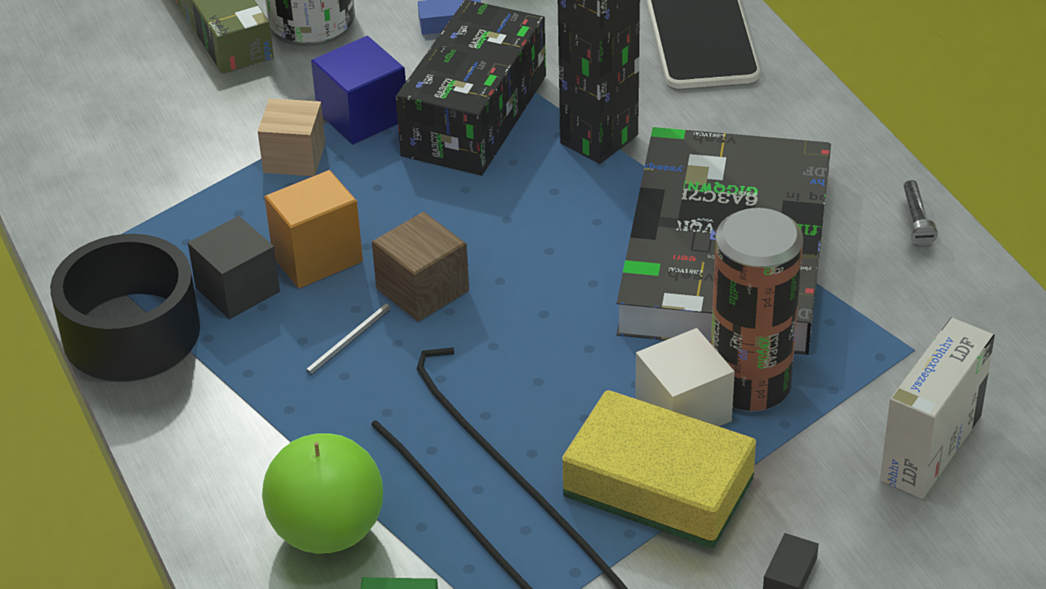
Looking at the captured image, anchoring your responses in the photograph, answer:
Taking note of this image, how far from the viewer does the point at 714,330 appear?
54.67 inches

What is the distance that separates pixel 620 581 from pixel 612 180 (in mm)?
376

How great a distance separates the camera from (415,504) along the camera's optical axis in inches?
53.80

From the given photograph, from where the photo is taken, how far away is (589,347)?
1.464m

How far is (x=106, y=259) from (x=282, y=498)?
0.894 ft

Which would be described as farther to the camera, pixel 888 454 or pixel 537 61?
pixel 537 61

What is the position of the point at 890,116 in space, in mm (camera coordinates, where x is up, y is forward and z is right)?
(214, 2644, 441)

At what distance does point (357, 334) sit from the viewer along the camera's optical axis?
147.5 cm

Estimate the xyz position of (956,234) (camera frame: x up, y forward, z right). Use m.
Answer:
(0.042, 1.539, 0.303)

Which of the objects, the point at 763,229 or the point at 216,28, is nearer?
the point at 763,229

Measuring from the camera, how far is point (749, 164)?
155.2 cm

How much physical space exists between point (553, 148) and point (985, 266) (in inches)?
12.79

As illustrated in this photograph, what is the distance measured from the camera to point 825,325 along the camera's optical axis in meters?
1.474

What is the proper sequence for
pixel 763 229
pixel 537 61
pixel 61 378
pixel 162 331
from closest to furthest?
pixel 763 229 < pixel 162 331 < pixel 537 61 < pixel 61 378

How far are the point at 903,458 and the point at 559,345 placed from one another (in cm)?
24.9

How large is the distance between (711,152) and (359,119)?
260 millimetres

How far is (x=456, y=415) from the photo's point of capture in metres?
1.415

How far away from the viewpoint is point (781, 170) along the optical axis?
5.072 feet

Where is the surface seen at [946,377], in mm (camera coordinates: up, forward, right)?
(-50, 1334, 256)

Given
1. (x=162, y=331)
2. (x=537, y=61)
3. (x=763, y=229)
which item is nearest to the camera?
(x=763, y=229)

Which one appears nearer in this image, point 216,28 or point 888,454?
point 888,454

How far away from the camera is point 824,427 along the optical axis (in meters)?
1.407

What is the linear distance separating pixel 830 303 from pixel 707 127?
206 mm
